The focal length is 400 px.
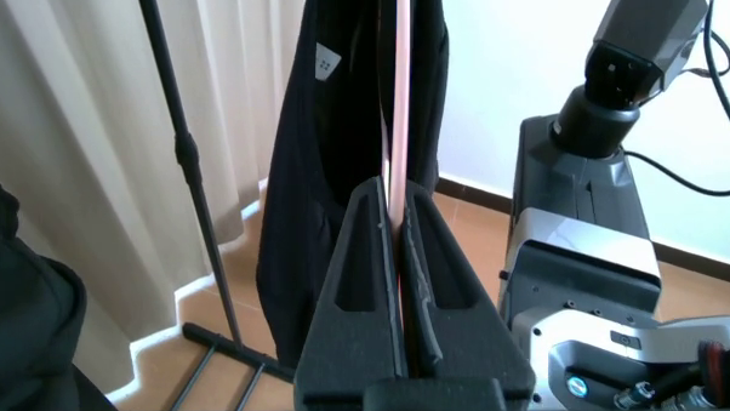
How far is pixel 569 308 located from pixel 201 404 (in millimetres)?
1092

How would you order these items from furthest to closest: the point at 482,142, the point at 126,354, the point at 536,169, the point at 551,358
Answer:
1. the point at 482,142
2. the point at 126,354
3. the point at 536,169
4. the point at 551,358

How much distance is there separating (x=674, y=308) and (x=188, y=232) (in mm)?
1749

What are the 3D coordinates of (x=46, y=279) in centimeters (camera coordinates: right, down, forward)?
(-24.8, 5.8, 29.7)

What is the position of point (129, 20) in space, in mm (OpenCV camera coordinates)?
(-435, -343, 711)

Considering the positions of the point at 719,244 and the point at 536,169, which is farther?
the point at 719,244

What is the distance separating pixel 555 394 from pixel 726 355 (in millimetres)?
121

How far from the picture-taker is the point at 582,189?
0.49 m

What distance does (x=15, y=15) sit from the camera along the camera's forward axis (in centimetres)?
54.0

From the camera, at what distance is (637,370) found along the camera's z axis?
0.35 metres

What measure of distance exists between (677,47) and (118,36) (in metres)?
0.84

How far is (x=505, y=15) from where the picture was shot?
124.8cm

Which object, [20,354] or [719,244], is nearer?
[20,354]

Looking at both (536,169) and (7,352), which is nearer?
(7,352)

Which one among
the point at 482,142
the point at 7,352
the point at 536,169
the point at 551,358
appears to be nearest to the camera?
the point at 7,352

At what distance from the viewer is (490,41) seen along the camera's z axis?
1.31 meters

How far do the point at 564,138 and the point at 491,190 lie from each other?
1256mm

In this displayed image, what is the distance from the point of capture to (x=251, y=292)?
1.39 meters

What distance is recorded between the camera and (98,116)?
75.9 cm

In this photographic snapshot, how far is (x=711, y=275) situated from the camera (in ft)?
5.17

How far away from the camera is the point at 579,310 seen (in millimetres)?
400

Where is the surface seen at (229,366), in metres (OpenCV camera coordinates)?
(-0.420, 0.501, 1.198)

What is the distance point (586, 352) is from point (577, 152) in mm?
271
